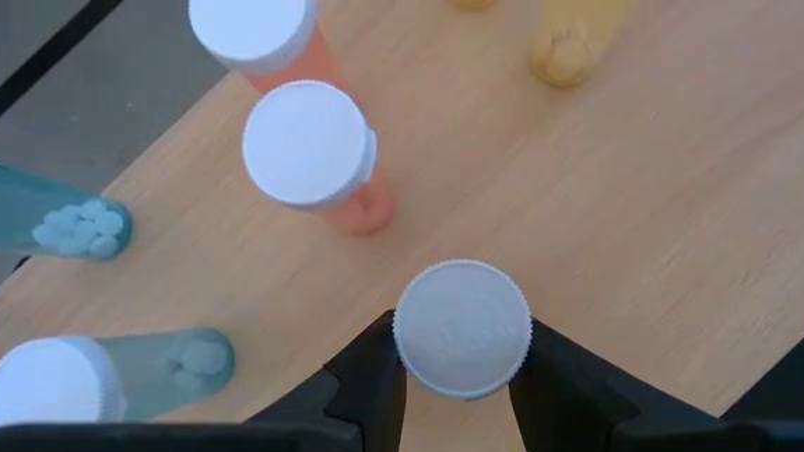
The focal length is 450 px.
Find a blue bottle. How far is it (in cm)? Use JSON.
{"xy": [34, 216], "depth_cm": 12.2}
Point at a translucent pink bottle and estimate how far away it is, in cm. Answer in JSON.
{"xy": [257, 34], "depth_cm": 9.3}
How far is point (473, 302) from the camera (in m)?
0.09
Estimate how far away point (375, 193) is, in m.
0.13
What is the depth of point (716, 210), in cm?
13.8
